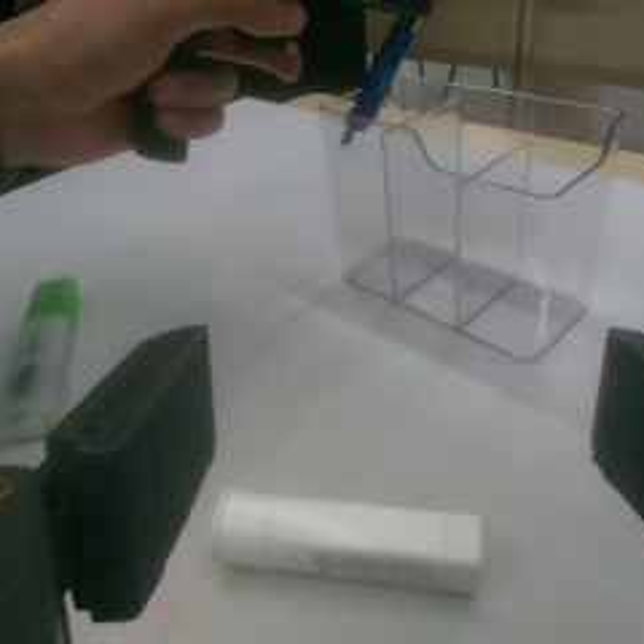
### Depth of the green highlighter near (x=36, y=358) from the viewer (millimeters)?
288 mm

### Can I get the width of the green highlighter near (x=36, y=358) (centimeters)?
2.6 cm

